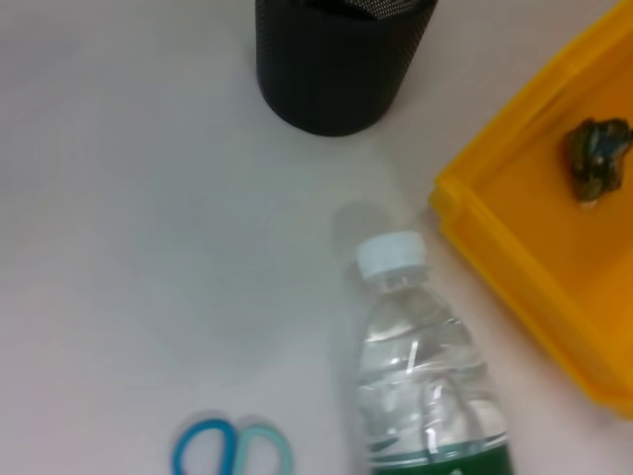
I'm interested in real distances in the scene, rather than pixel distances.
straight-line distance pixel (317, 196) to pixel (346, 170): 22 mm.
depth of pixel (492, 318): 309 mm.
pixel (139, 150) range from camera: 311 mm.
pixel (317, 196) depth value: 315 mm.
